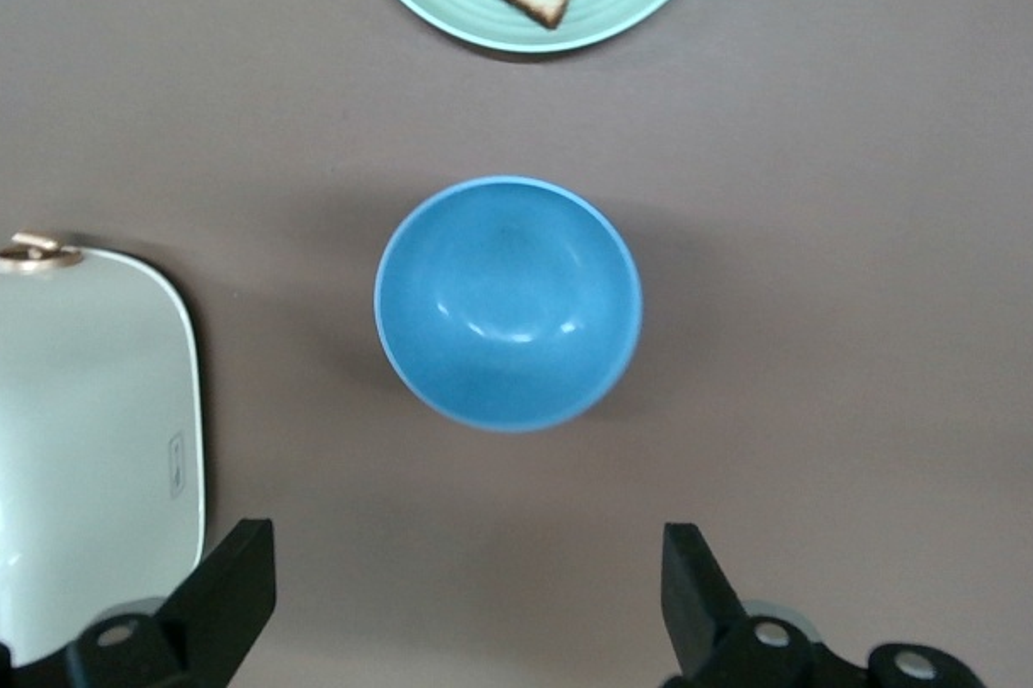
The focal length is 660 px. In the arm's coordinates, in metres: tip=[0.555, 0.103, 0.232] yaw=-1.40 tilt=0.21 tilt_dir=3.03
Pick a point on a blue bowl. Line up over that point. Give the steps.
Blue bowl: at (510, 304)
Where the gripper would land: (517, 284)
Offset right in the image ≈ -0.004 m
Offset up in the image ≈ -0.011 m
Image right, in the arm's axes = (cos(yaw), sin(yaw)) = (cos(-1.40), sin(-1.40)) = (0.170, -0.985)
Image up, in the arm's axes = (-sin(yaw), cos(yaw)) = (0.985, 0.170)
Move = offset right * image right + offset up * image up = -0.004 * (0.170, -0.985) + (-0.011) * (0.985, 0.170) = (-0.012, 0.002) m
Goal = tip + move = (0.555, 0.103) + (-0.012, 0.002) = (0.543, 0.105) m
Length of the move = sqrt((-0.012)^2 + 0.002^2) = 0.012 m
Lined up already (within 0.02 m)? 0.012 < 0.02, so yes
